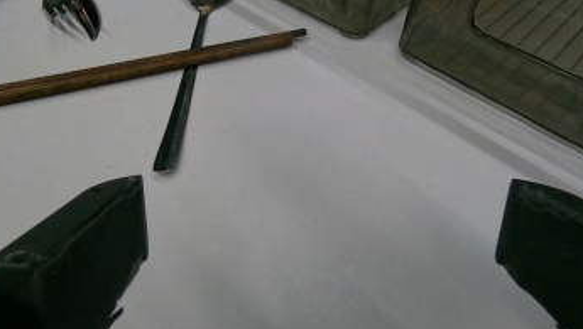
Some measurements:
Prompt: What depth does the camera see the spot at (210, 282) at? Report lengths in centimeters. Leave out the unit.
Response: 13.5

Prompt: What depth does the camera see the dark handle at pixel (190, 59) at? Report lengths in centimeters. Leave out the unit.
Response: 20.7

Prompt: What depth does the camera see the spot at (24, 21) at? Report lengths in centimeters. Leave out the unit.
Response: 24.2

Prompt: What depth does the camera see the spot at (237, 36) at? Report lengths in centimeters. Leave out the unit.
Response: 22.6

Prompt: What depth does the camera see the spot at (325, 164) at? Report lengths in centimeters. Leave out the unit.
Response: 16.7

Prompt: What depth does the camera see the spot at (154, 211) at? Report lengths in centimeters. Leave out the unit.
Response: 15.3

